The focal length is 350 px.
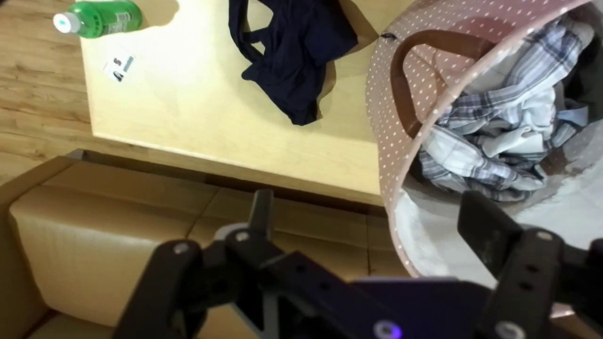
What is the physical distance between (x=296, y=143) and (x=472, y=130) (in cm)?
43.0

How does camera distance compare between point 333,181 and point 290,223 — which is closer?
point 333,181

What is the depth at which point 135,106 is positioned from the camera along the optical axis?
2.870ft

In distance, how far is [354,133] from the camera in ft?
2.759

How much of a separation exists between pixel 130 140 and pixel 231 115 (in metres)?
0.295

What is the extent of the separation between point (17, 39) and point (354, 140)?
1.343 meters

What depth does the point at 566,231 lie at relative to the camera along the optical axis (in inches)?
20.13

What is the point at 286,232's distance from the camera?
3.933ft

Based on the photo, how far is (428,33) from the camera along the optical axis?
0.383 meters

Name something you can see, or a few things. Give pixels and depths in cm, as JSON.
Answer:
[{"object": "small card", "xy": [119, 68], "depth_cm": 83.5}, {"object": "checkered shirt", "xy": [489, 165], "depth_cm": 53.2}, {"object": "green bottle", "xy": [113, 18], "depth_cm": 68.1}]

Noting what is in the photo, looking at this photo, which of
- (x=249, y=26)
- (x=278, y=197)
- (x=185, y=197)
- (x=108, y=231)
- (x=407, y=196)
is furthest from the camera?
(x=278, y=197)

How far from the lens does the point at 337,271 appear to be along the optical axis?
3.539 feet

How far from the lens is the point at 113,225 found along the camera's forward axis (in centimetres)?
109.7

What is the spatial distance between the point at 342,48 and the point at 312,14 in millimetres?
87

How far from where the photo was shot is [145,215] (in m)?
1.151

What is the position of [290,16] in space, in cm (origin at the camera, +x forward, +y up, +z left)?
(66.7, 29.7, 2.5)

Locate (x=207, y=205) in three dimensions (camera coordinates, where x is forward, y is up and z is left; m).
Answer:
(1.259, -0.130, 0.349)

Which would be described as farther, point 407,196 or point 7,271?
point 7,271
